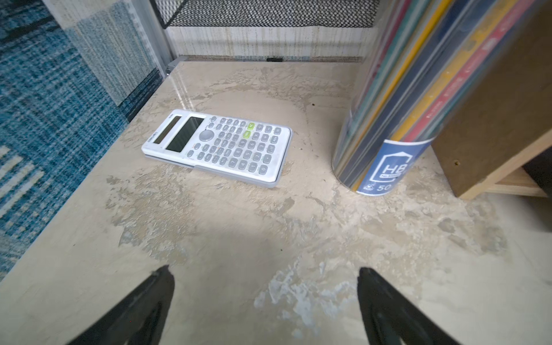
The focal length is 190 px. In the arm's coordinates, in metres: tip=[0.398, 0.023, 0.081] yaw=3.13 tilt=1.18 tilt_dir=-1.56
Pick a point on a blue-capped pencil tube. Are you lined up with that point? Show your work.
Blue-capped pencil tube: pixel (385, 119)
Spot straight below the gripper: (272, 300)
Error right in the picture ≈ 0.082 m
Error up in the picture ≈ 0.087 m
Picture right, in the arm's axes = (cos(yaw), sin(yaw)) = (cos(3.13), sin(3.13)) = (-1.000, 0.012)
Picture up, in the arm's axes = (-sin(yaw), cos(yaw)) = (-0.012, -1.000)
Move = error right * picture right + error up * picture up = 0.082 * (-1.000, 0.012) + 0.087 * (-0.012, -1.000) = (-0.083, -0.086) m
Goal = tip + move = (0.398, 0.023) + (-0.083, -0.086) = (0.315, -0.063) m
Distance to move = sqrt((-0.083)^2 + (-0.086)^2) = 0.120 m
Lined up (within 0.02 m)? 0.120 >= 0.02, so no
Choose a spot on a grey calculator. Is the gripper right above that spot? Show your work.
Grey calculator: pixel (218, 146)
Spot straight below the gripper: (272, 300)
Error right in the picture ≈ -0.061 m
Error up in the picture ≈ 0.141 m
Picture right, in the arm's axes = (cos(yaw), sin(yaw)) = (cos(3.13), sin(3.13)) = (-1.000, 0.012)
Picture up, in the arm's axes = (-sin(yaw), cos(yaw)) = (-0.012, -1.000)
Move = error right * picture right + error up * picture up = -0.061 * (-1.000, 0.012) + 0.141 * (-0.012, -1.000) = (0.059, -0.142) m
Goal = tip + move = (0.398, 0.023) + (0.059, -0.142) = (0.457, -0.119) m
Distance to move = sqrt(0.059^2 + (-0.142)^2) = 0.154 m
Lined up (within 0.02 m)? 0.154 >= 0.02, so no
